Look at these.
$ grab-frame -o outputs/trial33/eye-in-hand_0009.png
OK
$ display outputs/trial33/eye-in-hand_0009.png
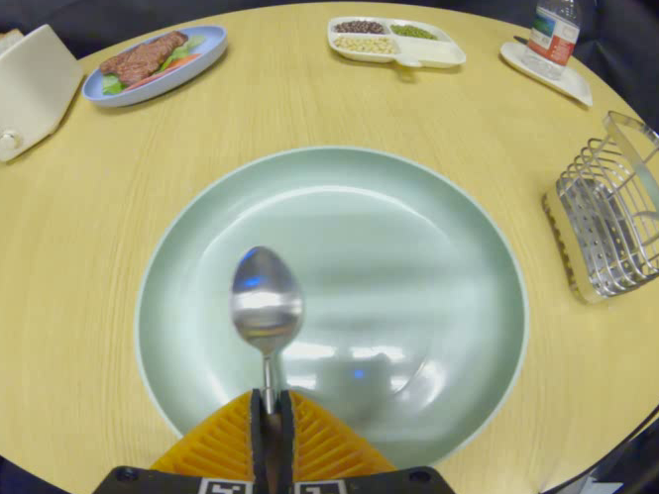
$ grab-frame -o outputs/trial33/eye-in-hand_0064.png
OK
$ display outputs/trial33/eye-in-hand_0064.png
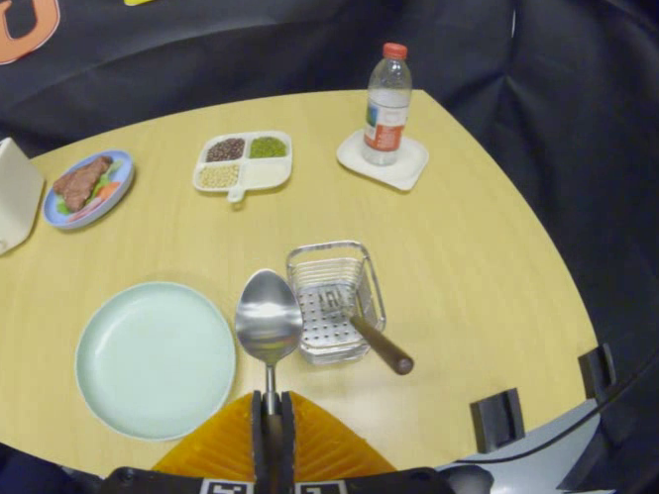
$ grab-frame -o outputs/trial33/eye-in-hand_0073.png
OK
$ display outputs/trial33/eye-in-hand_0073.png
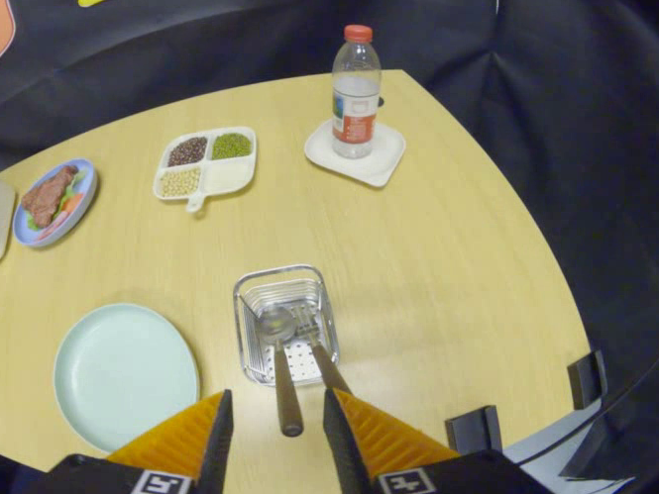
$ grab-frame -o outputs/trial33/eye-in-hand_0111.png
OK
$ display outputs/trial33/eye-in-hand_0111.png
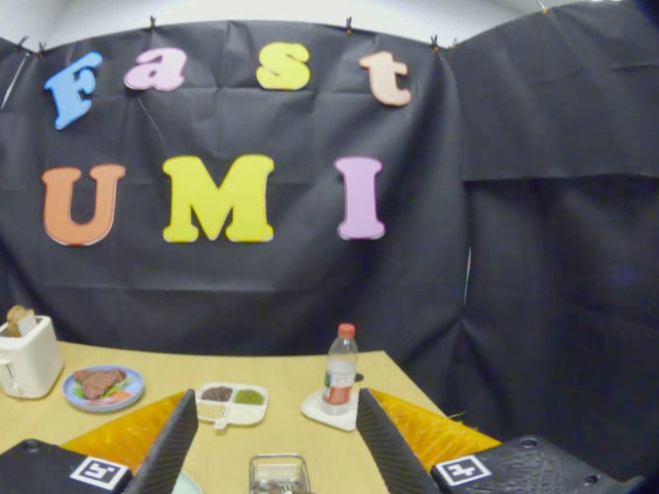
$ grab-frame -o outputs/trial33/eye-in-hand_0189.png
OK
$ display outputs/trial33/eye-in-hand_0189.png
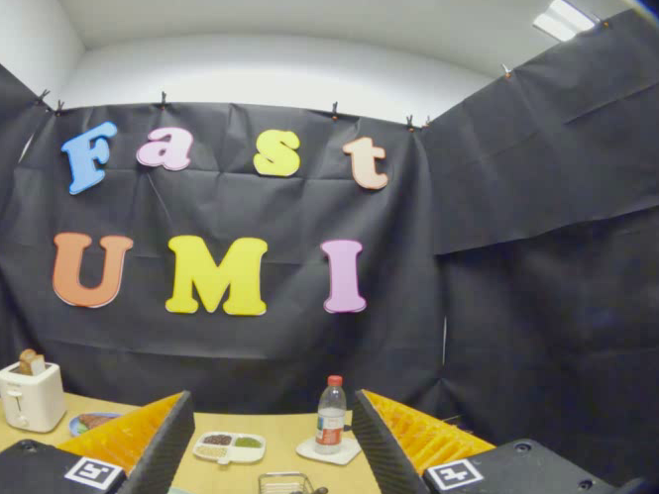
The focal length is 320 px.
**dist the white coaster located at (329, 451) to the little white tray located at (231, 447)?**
22.0 centimetres

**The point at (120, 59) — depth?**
148.4 centimetres

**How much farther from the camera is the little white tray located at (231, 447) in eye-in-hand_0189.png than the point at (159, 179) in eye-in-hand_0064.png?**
7.6 centimetres

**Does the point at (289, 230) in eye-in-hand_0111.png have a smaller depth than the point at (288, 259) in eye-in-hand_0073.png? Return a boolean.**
false

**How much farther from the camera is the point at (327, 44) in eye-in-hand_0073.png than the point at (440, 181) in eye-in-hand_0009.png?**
46.5 centimetres

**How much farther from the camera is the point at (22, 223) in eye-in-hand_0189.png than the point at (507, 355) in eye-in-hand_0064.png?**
48.5 centimetres

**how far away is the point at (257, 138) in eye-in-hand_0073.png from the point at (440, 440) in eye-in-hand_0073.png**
53.6 centimetres

